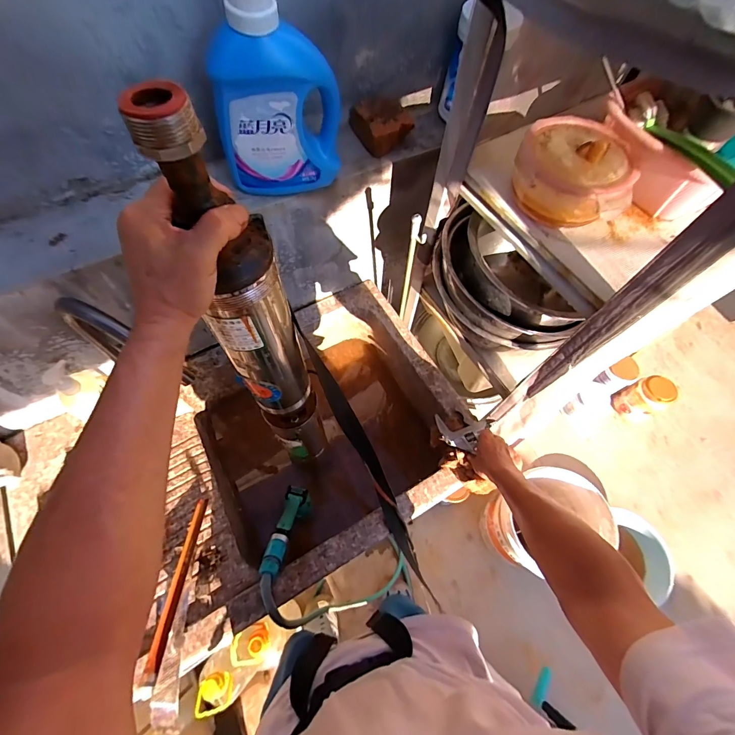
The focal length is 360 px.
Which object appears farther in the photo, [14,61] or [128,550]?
[14,61]

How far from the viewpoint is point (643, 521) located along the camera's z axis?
4.003ft

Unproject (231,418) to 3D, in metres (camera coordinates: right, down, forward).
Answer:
(-0.358, 0.133, 0.937)

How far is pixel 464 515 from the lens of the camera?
4.201 feet

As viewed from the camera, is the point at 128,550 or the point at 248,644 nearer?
the point at 128,550

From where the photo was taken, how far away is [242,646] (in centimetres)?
84.4

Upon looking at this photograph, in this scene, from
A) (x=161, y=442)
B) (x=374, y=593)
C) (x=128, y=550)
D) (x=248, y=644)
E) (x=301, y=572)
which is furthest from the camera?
(x=374, y=593)

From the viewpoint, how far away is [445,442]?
2.280 feet

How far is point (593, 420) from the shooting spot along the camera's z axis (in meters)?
1.397

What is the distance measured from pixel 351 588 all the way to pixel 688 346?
1.902 metres

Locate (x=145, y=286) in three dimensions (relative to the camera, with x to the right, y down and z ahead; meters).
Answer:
(-0.160, -0.058, 0.256)

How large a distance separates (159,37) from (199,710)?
1245 millimetres

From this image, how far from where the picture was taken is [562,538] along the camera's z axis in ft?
1.303

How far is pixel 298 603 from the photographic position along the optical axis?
3.632 feet

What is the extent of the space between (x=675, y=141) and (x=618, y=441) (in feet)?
4.196

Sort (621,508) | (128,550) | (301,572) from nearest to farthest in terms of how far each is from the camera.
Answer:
1. (128,550)
2. (301,572)
3. (621,508)

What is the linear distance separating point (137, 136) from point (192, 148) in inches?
1.14

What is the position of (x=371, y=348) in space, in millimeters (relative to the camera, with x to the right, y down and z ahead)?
(10, -52, 981)

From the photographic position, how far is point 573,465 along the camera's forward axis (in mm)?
1355

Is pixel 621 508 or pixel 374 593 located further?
pixel 621 508

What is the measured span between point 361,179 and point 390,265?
287mm

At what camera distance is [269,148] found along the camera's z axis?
521mm

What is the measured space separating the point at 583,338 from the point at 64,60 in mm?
712
